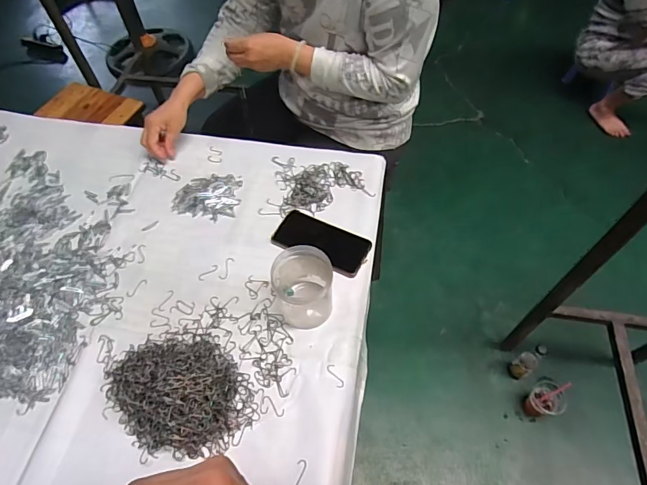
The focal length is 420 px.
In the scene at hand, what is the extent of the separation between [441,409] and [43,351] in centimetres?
111.9

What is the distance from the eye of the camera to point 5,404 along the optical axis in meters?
0.62

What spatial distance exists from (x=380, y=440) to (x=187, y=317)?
34.33 inches

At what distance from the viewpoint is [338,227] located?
764mm

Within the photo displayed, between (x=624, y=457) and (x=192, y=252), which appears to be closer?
(x=192, y=252)

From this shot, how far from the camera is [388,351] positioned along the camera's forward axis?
1.40 metres

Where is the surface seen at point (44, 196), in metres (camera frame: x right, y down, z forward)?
(-0.559, -0.091, 0.833)

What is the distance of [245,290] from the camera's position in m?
0.71

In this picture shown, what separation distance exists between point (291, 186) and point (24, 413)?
1.858 ft

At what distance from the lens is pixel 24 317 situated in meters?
0.68

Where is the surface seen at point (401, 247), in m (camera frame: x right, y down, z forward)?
(0.310, 0.020, 1.645)

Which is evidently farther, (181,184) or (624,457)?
(624,457)

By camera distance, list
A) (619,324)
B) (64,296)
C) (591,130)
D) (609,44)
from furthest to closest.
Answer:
(591,130), (609,44), (619,324), (64,296)

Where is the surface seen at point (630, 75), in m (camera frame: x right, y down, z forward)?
(1.324, -0.722, 1.797)

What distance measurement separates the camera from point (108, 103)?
1.31 meters

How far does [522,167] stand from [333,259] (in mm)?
1425

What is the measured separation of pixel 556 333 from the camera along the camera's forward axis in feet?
5.59

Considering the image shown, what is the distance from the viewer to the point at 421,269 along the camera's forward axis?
158.7cm

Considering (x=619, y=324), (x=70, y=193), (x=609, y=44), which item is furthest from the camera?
(x=609, y=44)

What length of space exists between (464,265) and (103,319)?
1.27m

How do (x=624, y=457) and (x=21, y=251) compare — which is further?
(x=624, y=457)

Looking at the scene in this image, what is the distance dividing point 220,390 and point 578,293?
5.191ft

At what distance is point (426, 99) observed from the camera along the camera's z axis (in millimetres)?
2113
